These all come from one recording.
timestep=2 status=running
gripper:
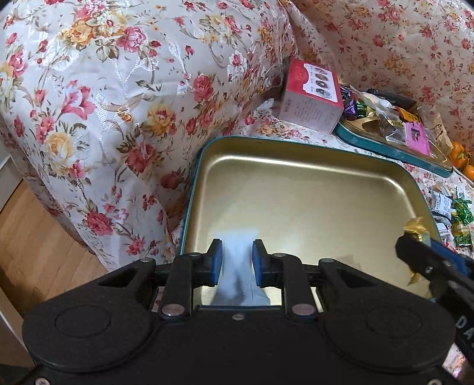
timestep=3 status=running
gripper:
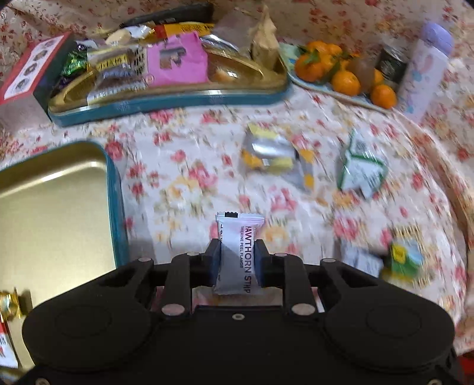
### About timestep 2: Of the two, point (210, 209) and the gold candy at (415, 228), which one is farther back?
Point (210, 209).

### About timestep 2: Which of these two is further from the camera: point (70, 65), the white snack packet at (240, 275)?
The white snack packet at (240, 275).

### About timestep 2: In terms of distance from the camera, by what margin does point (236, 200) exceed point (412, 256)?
13.7 cm.

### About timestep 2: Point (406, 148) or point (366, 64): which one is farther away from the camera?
Point (366, 64).

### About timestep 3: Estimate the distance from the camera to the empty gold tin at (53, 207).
15.8 cm.

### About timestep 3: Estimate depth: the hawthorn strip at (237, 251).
13.6 cm.

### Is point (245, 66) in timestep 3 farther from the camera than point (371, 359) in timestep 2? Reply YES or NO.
YES.

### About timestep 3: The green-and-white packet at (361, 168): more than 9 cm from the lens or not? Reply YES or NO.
YES.

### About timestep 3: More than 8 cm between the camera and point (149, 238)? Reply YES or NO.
YES.

